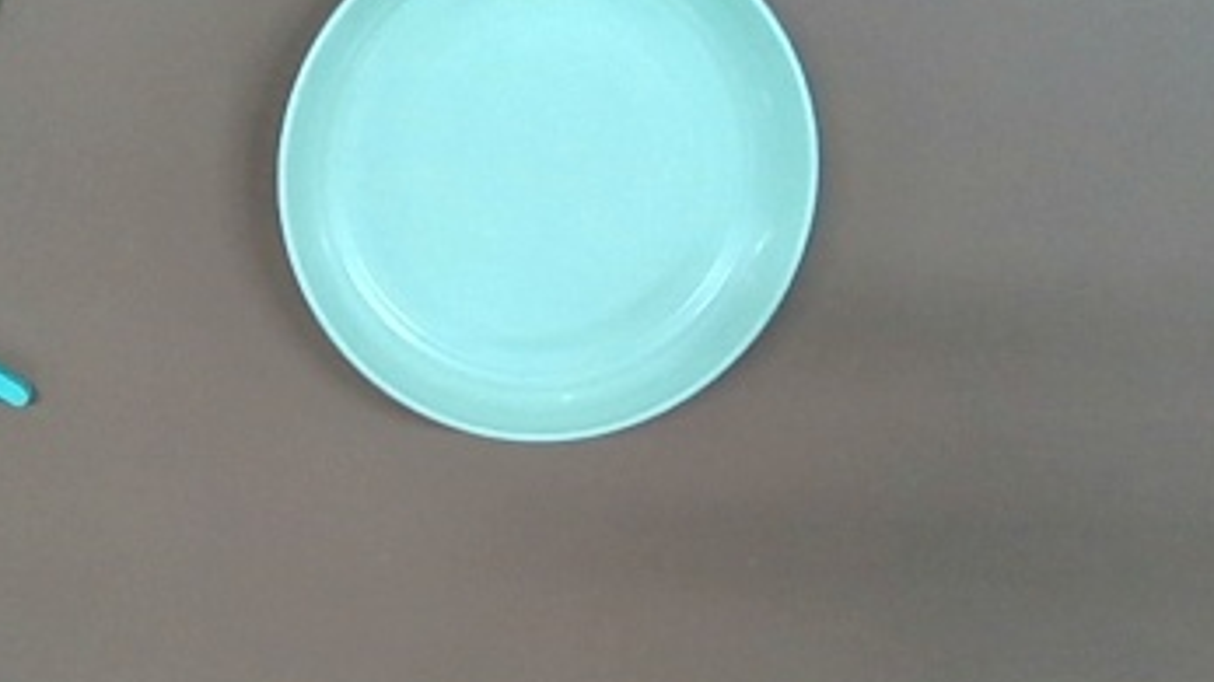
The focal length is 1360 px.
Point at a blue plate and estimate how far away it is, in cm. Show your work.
Position in the image: (547, 138)
Edges: (281, 171), (816, 171)
Size in the image = 816 - 281 = 535 px
Real size ≈ 19.7 cm
Depth = focal length × real size / size in the image = 1360 × 19.7 / 535 = 50.1 cm
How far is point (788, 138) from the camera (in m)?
0.498
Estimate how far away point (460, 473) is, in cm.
55.9
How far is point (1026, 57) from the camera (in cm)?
51.2
